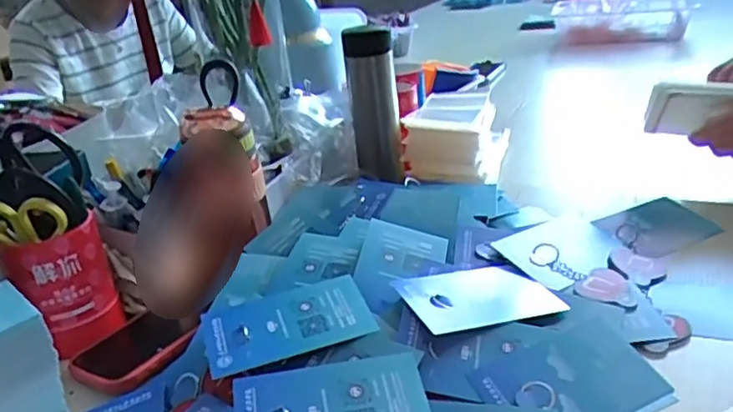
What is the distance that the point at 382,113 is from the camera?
2.910 ft

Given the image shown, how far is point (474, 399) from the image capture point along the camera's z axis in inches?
18.01

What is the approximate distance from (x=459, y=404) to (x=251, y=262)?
272mm

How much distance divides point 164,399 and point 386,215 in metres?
0.282

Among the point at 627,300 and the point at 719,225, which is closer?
the point at 627,300

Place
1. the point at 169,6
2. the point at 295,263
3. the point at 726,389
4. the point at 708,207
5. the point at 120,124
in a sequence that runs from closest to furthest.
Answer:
the point at 726,389
the point at 295,263
the point at 708,207
the point at 120,124
the point at 169,6

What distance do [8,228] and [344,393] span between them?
351 millimetres

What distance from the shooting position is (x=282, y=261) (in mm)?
630

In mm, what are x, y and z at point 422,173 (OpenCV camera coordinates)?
(82, -47, 917)

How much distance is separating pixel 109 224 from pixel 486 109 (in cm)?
61.2

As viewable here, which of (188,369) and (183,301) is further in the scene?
(183,301)

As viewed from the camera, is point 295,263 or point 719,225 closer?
point 295,263

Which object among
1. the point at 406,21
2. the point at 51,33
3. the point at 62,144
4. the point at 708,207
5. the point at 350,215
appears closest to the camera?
the point at 62,144

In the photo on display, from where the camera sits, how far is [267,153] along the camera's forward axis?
0.852m

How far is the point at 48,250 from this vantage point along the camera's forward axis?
1.838 ft

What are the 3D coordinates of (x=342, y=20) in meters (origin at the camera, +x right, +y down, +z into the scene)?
(-0.076, -0.590, 1.996)

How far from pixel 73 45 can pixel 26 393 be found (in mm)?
1305

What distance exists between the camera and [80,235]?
1.921ft

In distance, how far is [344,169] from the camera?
2.868 ft

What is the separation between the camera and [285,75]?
3.093 feet

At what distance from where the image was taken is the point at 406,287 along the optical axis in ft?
1.793

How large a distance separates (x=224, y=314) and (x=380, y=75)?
449mm

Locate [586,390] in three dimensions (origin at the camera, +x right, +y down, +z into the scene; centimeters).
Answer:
(16.5, 13.9, 47.1)
